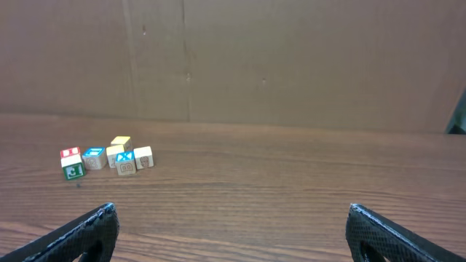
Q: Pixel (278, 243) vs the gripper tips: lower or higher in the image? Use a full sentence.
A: In the image, pixel (278, 243) appears lower than the gripper tips.
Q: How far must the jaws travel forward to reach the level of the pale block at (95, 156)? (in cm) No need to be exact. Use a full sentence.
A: The forward offset of the pale block at (95, 156) from the gripper's fingertips along the approach axis is 29 cm.
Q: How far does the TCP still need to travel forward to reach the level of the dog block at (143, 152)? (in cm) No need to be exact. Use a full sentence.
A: The approach depth from the fingertips to the dog block at (143, 152) is about 31 cm.
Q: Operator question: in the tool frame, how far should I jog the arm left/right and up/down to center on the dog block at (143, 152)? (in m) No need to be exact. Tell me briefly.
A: Move 0.17 m left and 0.15 m down.
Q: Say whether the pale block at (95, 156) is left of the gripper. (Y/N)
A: Y
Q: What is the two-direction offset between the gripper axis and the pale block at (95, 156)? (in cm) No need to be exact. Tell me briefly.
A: It's 25 cm left and 15 cm down.
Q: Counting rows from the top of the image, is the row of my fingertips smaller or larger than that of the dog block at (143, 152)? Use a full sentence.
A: The row number is larger for the fingertips.
